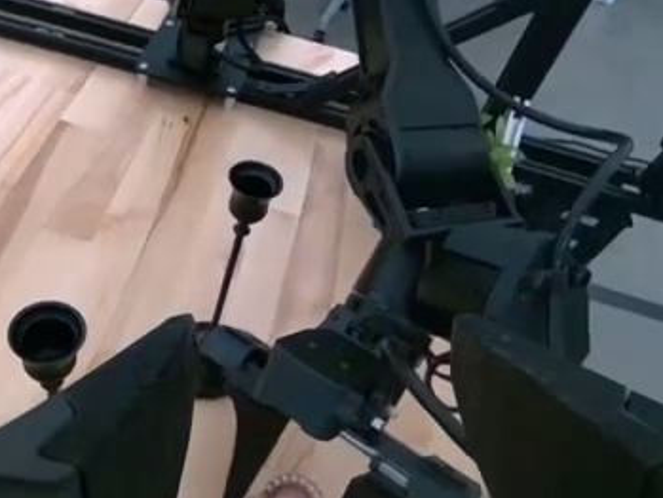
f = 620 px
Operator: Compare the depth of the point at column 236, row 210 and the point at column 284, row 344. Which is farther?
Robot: The point at column 236, row 210
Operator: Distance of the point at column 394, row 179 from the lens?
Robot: 33.3 centimetres
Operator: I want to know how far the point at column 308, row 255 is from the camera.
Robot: 61.2 centimetres
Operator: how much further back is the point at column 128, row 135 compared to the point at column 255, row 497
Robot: 21.3 centimetres
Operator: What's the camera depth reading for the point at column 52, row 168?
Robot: 59.2 centimetres
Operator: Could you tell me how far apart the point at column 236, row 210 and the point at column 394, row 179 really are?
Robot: 9.7 centimetres
